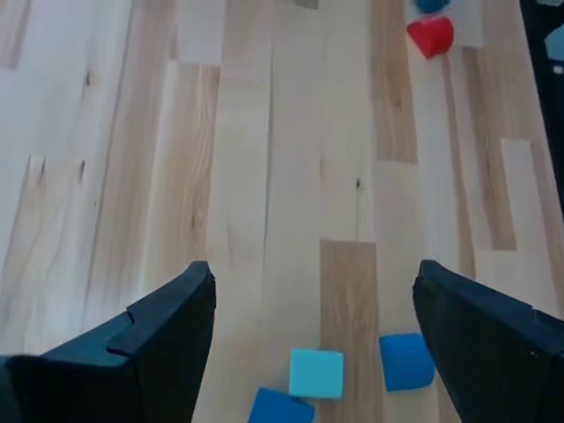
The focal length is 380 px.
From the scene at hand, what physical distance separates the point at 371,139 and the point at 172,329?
29.1cm

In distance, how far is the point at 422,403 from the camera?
273mm

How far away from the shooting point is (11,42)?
0.971ft

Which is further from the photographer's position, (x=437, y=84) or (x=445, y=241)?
(x=437, y=84)

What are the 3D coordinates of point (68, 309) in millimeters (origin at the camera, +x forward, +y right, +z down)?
(249, -142, 65)

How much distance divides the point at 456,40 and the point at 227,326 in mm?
353

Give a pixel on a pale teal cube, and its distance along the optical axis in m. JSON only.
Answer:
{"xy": [316, 371], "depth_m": 0.250}

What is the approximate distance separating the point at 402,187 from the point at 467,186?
0.204 feet

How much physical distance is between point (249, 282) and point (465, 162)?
0.22 m

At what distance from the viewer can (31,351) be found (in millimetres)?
238

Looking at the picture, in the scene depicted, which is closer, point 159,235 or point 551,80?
point 159,235

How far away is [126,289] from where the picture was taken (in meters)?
0.26

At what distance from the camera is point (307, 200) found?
0.997 feet

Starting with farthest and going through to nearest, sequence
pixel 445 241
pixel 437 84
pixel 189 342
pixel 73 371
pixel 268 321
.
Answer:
pixel 437 84, pixel 445 241, pixel 268 321, pixel 189 342, pixel 73 371

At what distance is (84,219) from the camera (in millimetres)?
268

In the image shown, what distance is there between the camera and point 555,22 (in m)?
0.62

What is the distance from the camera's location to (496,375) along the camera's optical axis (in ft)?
0.23

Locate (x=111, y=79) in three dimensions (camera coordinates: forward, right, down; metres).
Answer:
(0.303, -0.137, -0.106)
